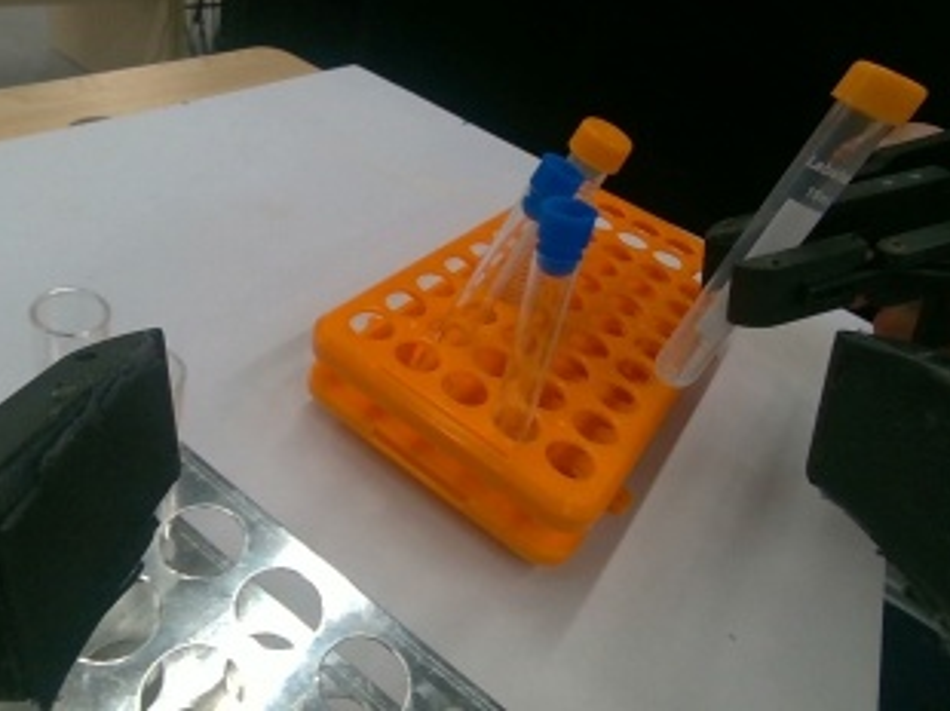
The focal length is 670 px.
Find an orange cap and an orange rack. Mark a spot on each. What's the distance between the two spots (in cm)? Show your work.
Orange cap: pixel (871, 90), depth ~ 18.1 cm
Orange rack: pixel (406, 384), depth ~ 23.7 cm
Difference in the image plane ~ 15.4 cm
Depth difference = 23.7 - 18.1 = 5.6 cm
Distance = sqrt(difference in the image plane**2 + depth difference**2) = sqrt(15.4**2 + 5.6**2) = 16.4 cm
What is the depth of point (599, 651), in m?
0.23
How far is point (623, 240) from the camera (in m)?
0.37
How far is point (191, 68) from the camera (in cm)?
57.0
